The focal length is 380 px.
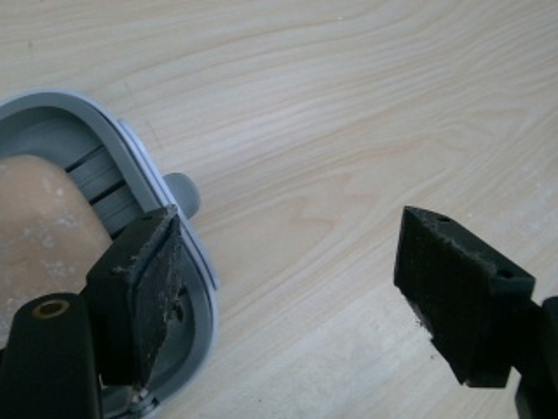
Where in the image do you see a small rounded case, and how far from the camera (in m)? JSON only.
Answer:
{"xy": [74, 262], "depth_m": 0.123}

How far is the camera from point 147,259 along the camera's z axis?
74 mm

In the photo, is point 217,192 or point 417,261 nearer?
point 417,261

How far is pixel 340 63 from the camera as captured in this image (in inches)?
10.87

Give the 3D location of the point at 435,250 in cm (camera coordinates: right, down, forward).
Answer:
(3.4, 0.9, 8.5)

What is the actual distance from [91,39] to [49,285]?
0.491 feet

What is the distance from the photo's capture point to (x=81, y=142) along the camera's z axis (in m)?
0.143

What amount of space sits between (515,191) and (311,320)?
0.717 feet

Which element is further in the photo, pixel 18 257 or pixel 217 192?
pixel 217 192

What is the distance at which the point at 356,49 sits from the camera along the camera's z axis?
285mm

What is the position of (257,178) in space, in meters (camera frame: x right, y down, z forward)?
(-0.013, -0.018, 0.226)

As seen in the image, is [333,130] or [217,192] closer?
[217,192]

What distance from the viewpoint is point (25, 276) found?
12.0 centimetres

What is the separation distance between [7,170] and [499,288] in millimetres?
147

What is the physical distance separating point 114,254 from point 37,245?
0.228 feet

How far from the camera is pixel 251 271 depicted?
0.211m

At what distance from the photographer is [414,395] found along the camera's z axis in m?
0.235

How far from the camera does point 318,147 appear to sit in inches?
9.83
